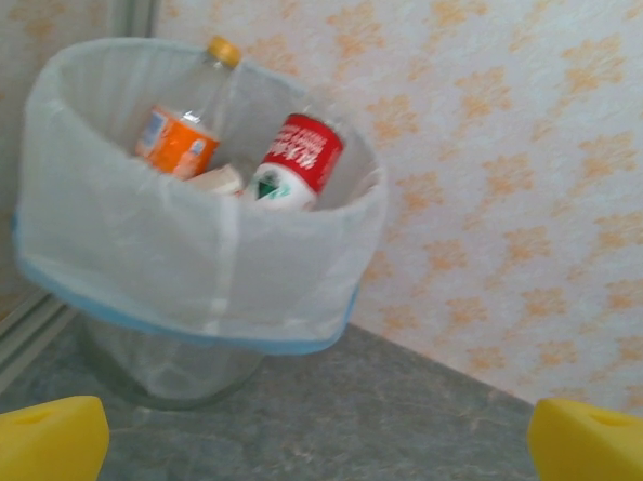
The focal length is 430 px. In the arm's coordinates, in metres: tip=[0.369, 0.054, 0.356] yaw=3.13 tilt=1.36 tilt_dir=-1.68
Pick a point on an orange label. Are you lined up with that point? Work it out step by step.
Orange label: pixel (176, 138)
Spot straight below the gripper: below the image
Gap right in the image ≈ -0.090 m
Gap up in the image ≈ 0.318 m
Image right, in the arm's axes = (cos(yaw), sin(yaw)) = (cos(3.13), sin(3.13)) = (-1.000, 0.012)
Image up, in the arm's axes = (-sin(yaw), cos(yaw)) = (-0.012, -1.000)
Move = gap right * image right + gap up * image up = -0.090 * (-1.000, 0.012) + 0.318 * (-0.012, -1.000) = (0.086, -0.319) m
Target = tip + move = (0.369, 0.054) + (0.086, -0.319) = (0.455, -0.265) m
Distance to move = sqrt(0.086^2 + (-0.319)^2) = 0.330 m
Lined up (within 0.02 m)? 0.330 >= 0.02, so no
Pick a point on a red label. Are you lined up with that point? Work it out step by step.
Red label: pixel (304, 155)
Spot straight below the gripper: below the image
Gap right in the image ≈ 0.017 m
Gap up in the image ≈ 0.270 m
Image right, in the arm's axes = (cos(yaw), sin(yaw)) = (cos(3.13), sin(3.13)) = (-1.000, 0.012)
Image up, in the arm's axes = (-sin(yaw), cos(yaw)) = (-0.012, -1.000)
Move = gap right * image right + gap up * image up = 0.017 * (-1.000, 0.012) + 0.270 * (-0.012, -1.000) = (-0.020, -0.270) m
Target = tip + move = (0.369, 0.054) + (-0.020, -0.270) = (0.349, -0.216) m
Distance to move = sqrt((-0.020)^2 + (-0.270)^2) = 0.271 m
Lined up (within 0.02 m)? 0.271 >= 0.02, so no
